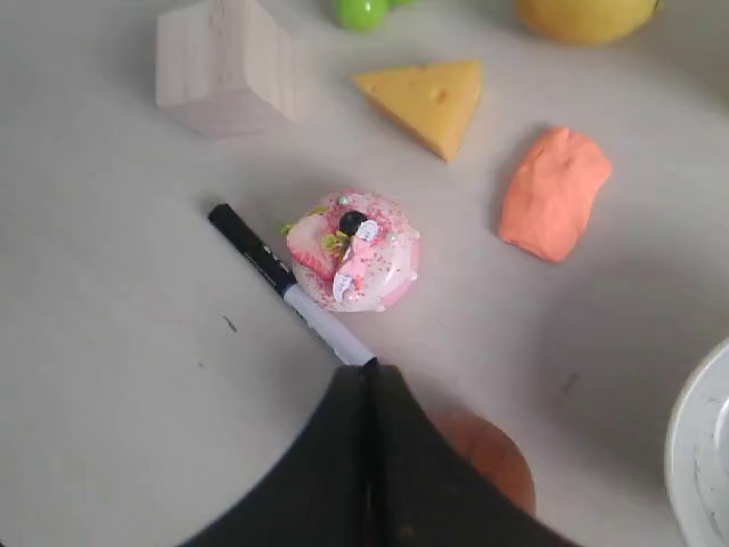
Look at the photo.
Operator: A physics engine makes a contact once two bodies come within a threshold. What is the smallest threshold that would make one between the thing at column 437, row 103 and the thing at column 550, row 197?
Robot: 3.3 centimetres.
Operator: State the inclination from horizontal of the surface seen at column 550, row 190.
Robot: 15°.
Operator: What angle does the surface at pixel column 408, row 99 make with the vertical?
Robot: 86°.
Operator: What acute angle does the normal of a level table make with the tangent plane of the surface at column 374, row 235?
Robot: 54°.
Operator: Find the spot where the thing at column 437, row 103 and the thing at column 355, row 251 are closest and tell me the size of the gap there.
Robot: 3.5 centimetres.
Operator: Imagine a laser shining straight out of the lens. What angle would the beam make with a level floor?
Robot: 68°.
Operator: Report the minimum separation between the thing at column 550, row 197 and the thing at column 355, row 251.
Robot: 4.2 centimetres.
